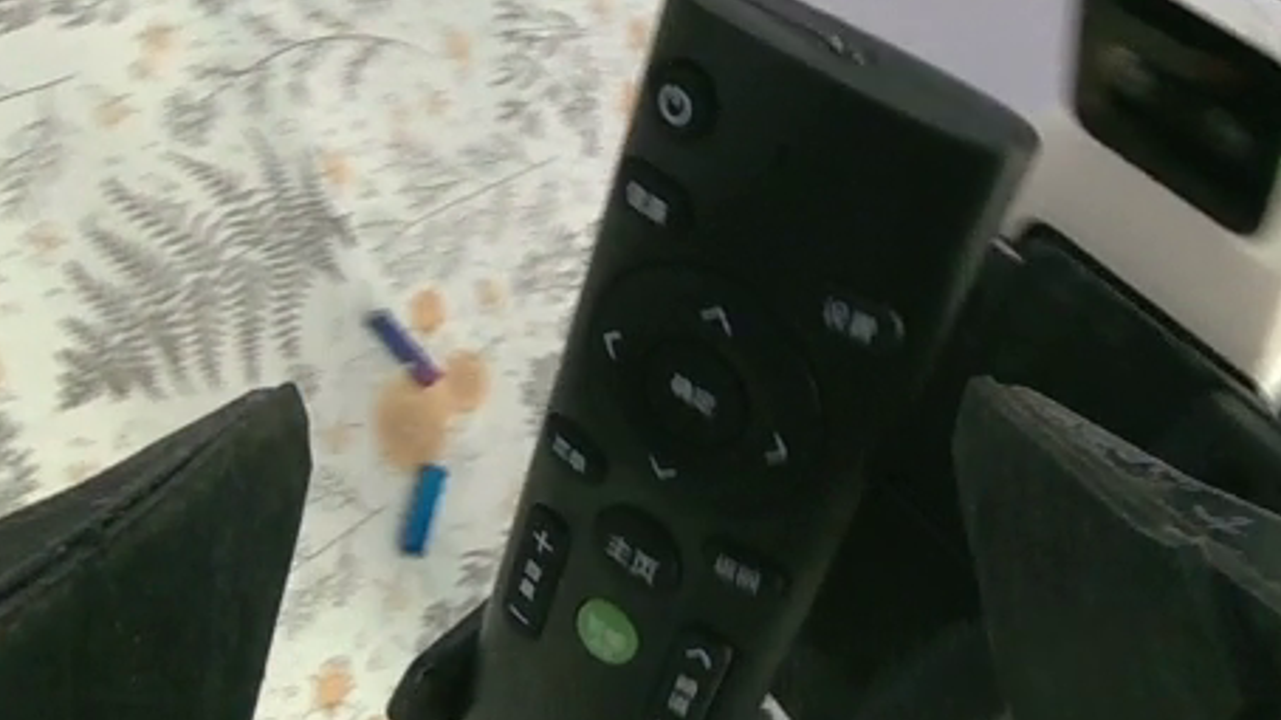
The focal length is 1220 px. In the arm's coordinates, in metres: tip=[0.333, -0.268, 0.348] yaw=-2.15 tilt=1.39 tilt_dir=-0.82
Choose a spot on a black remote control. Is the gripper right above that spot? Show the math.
Black remote control: pixel (819, 173)
Going straight down, the gripper lands at: (636, 411)
Offset right in the image: about -0.020 m, ignoring height (the point only appears right of the landing spot because of the viewpoint)
Offset up in the image: about 0.012 m
Image right, in the arm's axes = (cos(yaw), sin(yaw)) = (cos(-2.15), sin(-2.15)) = (-0.547, -0.837)
Image up, in the arm's axes = (-sin(yaw), cos(yaw)) = (0.837, -0.547)
Move = offset right * image right + offset up * image up = -0.020 * (-0.547, -0.837) + 0.012 * (0.837, -0.547) = (0.021, 0.010) m
New position = tip + move = (0.333, -0.268) + (0.021, 0.010) = (0.354, -0.258) m
Length of the move = sqrt(0.021^2 + 0.010^2) = 0.023 m
Lined up (within 0.02 m)? 0.023 >= 0.02, so no
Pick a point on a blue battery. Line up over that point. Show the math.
Blue battery: pixel (435, 472)
Going straight down, the gripper lands at: (636, 411)
Offset right in the image: about 0.263 m, ignoring height (the point only appears left of the landing spot because of the viewpoint)
Offset up in the image: about 0.085 m, ignoring height (the point only appears below the landing spot because of the viewpoint)
Image right, in the arm's axes = (cos(yaw), sin(yaw)) = (cos(-2.15), sin(-2.15)) = (-0.547, -0.837)
Image up, in the arm's axes = (-sin(yaw), cos(yaw)) = (0.837, -0.547)
Move = offset right * image right + offset up * image up = 0.263 * (-0.547, -0.837) + 0.085 * (0.837, -0.547) = (-0.073, -0.267) m
New position = tip + move = (0.333, -0.268) + (-0.073, -0.267) = (0.260, -0.535) m
Length of the move = sqrt((-0.073)^2 + (-0.267)^2) = 0.277 m
Lined up already (within 0.02 m)? 0.277 >= 0.02, so no
